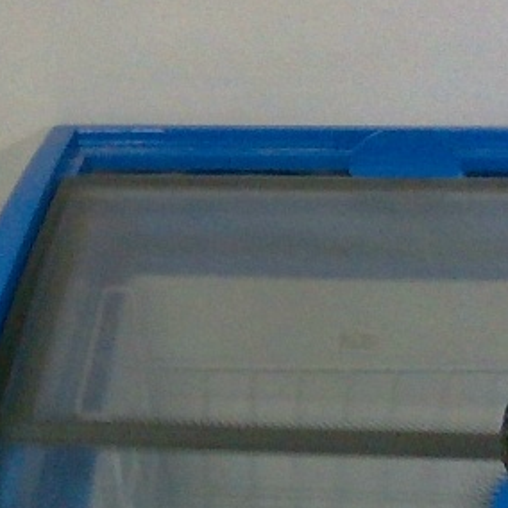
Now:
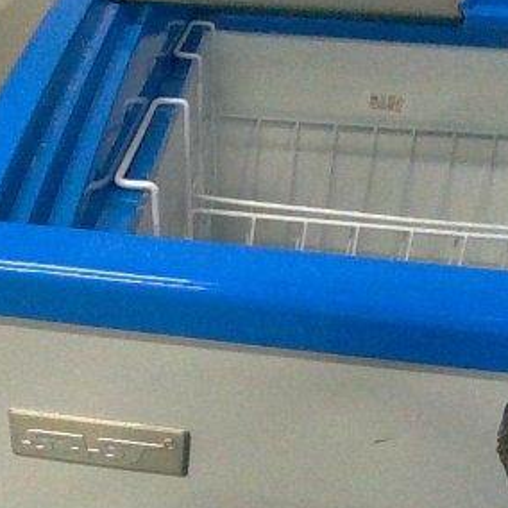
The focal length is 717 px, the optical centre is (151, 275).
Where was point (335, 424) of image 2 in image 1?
out of view
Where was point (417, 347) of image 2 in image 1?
out of view
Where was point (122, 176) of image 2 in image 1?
out of view
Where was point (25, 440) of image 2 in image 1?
out of view
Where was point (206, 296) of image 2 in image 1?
out of view
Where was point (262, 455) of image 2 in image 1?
out of view
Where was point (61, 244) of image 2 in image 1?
out of view
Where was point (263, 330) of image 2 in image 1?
out of view
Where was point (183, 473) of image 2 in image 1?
out of view
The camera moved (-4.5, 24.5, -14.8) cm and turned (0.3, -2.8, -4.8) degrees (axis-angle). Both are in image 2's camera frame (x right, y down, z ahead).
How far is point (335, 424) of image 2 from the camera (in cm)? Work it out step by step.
Match in image 1: out of view, so can't triangulate
Estimated depth ~ 25.9 cm
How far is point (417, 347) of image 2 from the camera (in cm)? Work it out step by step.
Match in image 1: out of view, so can't triangulate
Estimated depth ~ 23.4 cm
